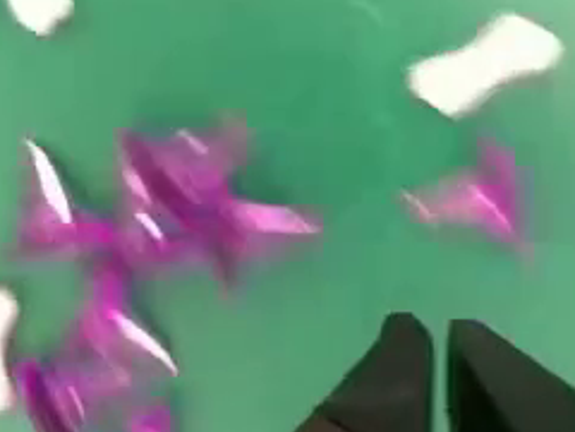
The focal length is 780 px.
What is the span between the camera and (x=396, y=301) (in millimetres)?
159

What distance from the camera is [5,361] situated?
169 mm

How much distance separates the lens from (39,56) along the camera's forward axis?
15.3cm

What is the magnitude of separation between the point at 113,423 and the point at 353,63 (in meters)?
0.091

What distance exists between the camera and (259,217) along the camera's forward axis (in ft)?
0.515

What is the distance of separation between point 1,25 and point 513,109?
3.89 inches

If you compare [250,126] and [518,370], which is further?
[250,126]

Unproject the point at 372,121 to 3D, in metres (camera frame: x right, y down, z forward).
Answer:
(0.017, -0.018, 0.151)

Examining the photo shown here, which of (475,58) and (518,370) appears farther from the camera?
(475,58)

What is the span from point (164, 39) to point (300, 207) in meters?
0.041

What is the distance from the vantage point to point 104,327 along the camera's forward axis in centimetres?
16.5

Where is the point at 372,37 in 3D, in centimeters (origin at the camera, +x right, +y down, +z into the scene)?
(1.6, -3.4, 14.7)

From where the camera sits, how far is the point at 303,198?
15.6 centimetres

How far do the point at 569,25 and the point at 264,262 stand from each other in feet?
0.248

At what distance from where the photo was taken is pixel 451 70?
5.80 inches

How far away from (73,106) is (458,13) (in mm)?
76

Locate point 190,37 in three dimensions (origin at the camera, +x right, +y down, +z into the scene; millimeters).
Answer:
(-18, -34, 150)

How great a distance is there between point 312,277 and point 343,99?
1.44 inches

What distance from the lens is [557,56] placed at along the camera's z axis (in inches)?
5.72

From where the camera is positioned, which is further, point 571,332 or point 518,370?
point 571,332

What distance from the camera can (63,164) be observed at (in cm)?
15.8
